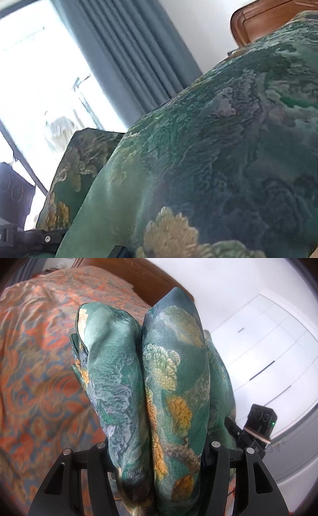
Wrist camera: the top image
Is the surface at (167, 16) or is the surface at (178, 159) the farther one from the camera? the surface at (167, 16)
What's the distance from my viewpoint to the grey-blue curtain at (120, 28) in feet? ~6.8 ft
Camera distance of the surface at (8, 75) in feet? ~6.7 ft
Do you think the surface at (284, 104) or the surface at (73, 83) is closer to the camera? the surface at (284, 104)
What's the distance from my viewpoint to the surface at (111, 90) in feet? ~6.6 ft
Between the grey-blue curtain at (120, 28) and the surface at (178, 159), how far is it in feet? ~7.3 ft
Judging from the image, how far is the surface at (8, 75) from the surface at (284, 104) in feet? ~8.4 ft
